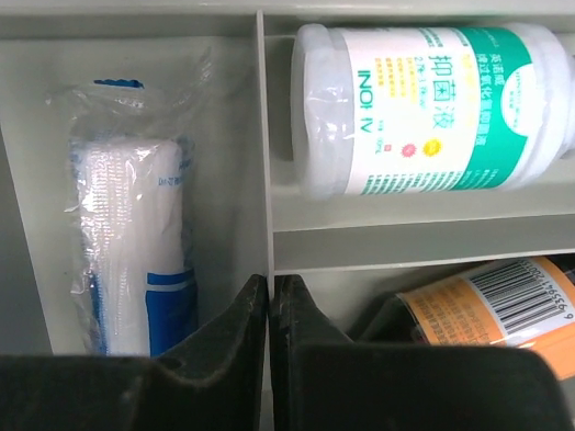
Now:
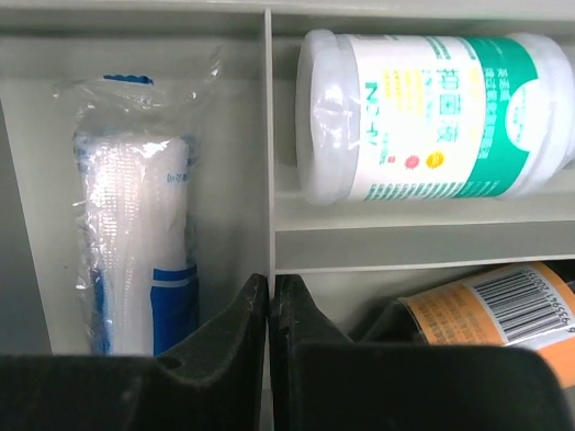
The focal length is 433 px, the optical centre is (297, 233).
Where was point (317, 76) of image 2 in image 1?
moved
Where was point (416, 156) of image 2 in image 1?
moved
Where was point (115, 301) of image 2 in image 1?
moved
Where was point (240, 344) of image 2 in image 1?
on the gripper
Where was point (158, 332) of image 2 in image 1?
moved
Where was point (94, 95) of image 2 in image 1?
moved
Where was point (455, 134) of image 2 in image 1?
moved
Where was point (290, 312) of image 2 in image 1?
on the gripper
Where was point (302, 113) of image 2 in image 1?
moved
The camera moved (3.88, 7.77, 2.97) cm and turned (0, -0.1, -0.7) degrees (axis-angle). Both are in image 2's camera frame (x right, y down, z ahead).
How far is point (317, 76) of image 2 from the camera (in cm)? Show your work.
Same point in image 1: it moved, so can't triangulate
Depth by eye: about 10.2 cm
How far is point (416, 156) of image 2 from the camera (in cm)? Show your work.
Same point in image 1: it moved, so can't triangulate
Depth by eye: about 10.8 cm
